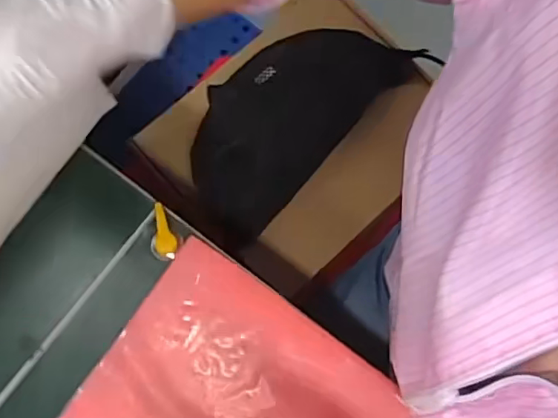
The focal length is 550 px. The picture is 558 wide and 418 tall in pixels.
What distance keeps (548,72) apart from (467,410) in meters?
0.182

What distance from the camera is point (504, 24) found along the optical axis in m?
0.226

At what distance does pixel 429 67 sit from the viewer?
2.153 ft

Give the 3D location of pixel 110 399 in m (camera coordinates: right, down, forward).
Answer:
(-0.118, 0.135, 0.387)

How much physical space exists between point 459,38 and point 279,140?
36.8 cm

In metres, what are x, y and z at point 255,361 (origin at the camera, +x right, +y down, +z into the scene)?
(-0.017, 0.110, 0.397)

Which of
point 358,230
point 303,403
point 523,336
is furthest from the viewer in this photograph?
point 358,230

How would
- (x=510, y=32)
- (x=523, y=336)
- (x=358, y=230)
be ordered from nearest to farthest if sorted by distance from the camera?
(x=510, y=32) < (x=523, y=336) < (x=358, y=230)

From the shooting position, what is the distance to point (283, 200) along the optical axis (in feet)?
2.089

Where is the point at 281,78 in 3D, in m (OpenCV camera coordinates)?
(0.003, -0.151, 0.634)

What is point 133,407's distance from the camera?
1.272 ft

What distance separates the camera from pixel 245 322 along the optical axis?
15.82 inches

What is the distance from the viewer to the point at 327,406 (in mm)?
394

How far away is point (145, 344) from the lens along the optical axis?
0.397 metres

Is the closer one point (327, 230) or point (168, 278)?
point (168, 278)

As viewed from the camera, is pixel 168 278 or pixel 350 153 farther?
pixel 350 153

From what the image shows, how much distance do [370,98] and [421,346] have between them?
39.8cm

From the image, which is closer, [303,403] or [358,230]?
[303,403]

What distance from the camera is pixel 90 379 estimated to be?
38.7 cm

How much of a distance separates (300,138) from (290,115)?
0.029 metres

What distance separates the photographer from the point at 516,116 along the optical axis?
0.742 feet

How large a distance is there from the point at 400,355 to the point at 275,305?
0.349 feet

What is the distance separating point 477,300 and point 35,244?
366mm
